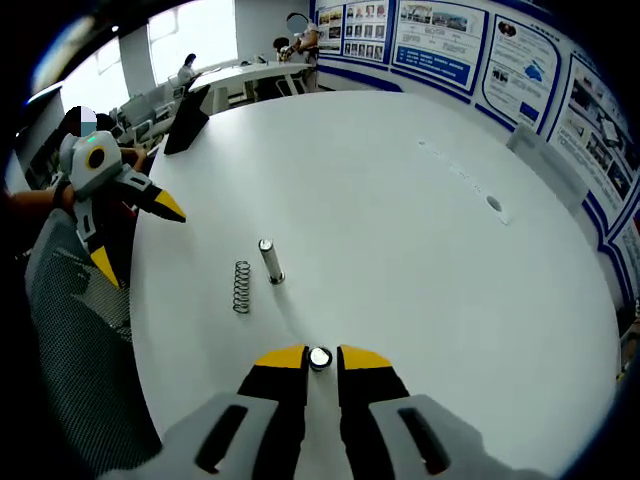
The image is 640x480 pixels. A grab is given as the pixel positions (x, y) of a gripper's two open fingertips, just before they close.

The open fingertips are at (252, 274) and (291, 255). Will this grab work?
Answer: Yes

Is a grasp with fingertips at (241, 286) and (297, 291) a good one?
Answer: No

